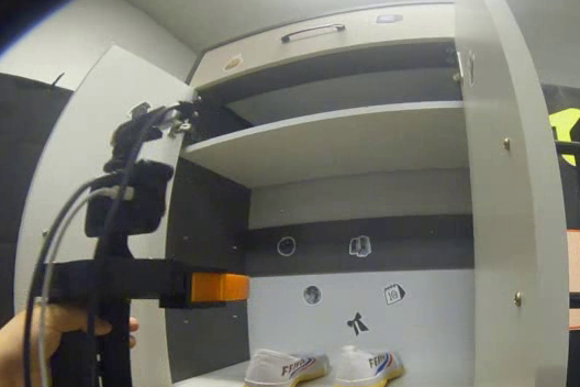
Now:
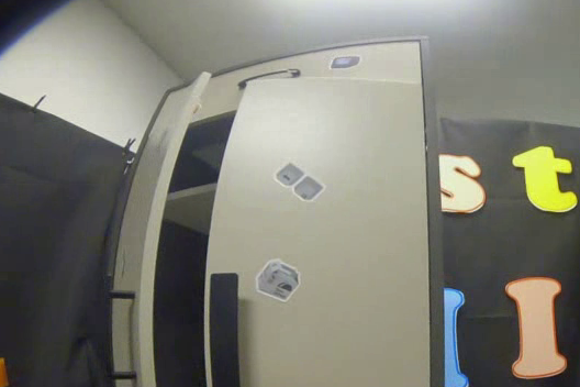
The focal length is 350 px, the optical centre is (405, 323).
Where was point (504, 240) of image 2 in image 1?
hidden
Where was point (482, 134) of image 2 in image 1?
hidden
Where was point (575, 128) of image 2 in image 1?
out of view
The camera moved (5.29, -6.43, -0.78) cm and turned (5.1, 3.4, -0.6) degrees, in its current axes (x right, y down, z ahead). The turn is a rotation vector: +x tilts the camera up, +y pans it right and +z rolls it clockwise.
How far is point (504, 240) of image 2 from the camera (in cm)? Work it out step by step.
Match in image 1: hidden, so can't triangulate
Depth: about 104.2 cm
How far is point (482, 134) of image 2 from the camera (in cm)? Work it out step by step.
Match in image 1: hidden, so can't triangulate
Depth: about 106.5 cm
